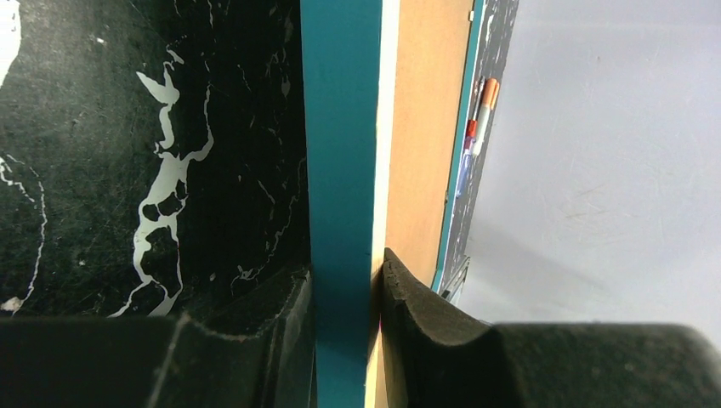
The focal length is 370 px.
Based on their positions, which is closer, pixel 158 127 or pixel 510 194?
pixel 158 127

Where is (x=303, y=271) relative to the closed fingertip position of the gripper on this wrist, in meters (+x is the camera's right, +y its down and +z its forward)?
(-0.013, 0.002, -0.039)

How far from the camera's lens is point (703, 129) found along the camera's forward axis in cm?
61.7

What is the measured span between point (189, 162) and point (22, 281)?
52mm

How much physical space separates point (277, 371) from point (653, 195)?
2.692ft

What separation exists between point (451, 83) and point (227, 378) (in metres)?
0.367

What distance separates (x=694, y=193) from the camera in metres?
0.637

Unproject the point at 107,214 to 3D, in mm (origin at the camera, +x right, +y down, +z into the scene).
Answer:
(-67, 2, 99)

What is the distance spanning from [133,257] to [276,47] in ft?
0.300

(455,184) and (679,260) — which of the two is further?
(679,260)

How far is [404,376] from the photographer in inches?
3.01

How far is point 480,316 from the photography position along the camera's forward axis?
86.8 centimetres

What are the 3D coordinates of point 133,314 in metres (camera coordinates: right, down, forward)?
(-0.068, 0.033, 0.113)

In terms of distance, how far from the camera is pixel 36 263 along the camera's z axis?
8.7 centimetres

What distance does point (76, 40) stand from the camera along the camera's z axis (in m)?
0.084

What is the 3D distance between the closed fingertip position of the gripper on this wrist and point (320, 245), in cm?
4.1

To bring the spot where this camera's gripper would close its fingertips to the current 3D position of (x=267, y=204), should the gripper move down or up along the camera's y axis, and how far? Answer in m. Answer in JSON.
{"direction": "up", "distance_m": 0.019}

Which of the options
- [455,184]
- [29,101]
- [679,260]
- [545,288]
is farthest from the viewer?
[545,288]

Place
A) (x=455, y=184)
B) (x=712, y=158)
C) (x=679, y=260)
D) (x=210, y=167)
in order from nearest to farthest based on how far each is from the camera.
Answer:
(x=210, y=167)
(x=455, y=184)
(x=712, y=158)
(x=679, y=260)

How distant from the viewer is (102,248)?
3.93 inches

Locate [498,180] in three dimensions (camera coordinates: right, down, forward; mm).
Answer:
(310, -57, 786)

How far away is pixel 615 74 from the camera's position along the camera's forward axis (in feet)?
2.162

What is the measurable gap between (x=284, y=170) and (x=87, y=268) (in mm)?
85

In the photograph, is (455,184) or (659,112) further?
(659,112)

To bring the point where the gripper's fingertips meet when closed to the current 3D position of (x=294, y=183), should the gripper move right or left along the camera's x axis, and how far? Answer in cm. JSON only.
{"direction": "left", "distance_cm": 2.6}

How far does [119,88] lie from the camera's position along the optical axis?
0.309ft
